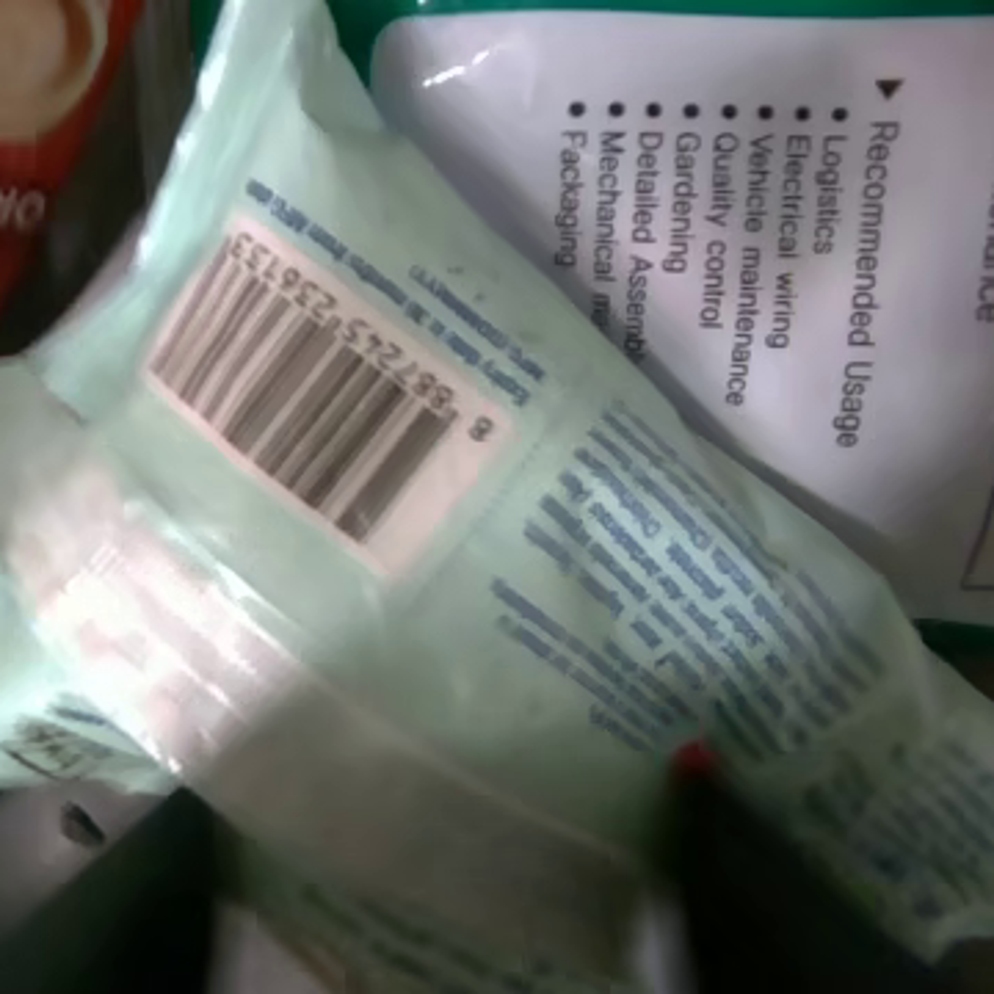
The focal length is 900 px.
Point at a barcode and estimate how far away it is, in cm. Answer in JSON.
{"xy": [313, 396], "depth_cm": 7.8}
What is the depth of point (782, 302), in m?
0.087
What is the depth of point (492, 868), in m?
0.084
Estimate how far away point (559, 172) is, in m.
0.086
